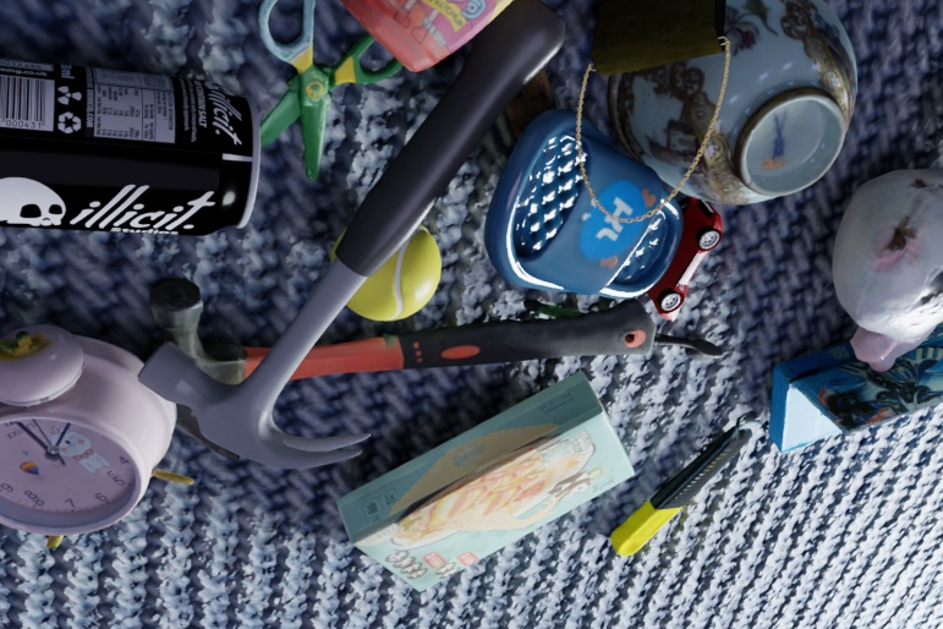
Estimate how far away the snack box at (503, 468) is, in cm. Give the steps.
Edge pixels: (360, 550), (608, 419)
True size ≈ 20.7 cm
Size in pixels = √((608 - 360)² + (550 - 419)²) = 280 px
Focal length ≈ 1120 px
Depth = focal length · true size / size in pixels = 1120 · 20.7 / 280 = 82.8 cm
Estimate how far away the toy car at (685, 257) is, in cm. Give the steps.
Edge pixels: (708, 203), (662, 318)
True size ≈ 8.7 cm
Size in pixels = √((708 - 662)² + (318 - 203)²) = 124 px
Depth = focal length · true size / size in pixels = 1120 · 8.7 / 124 = 78.6 cm
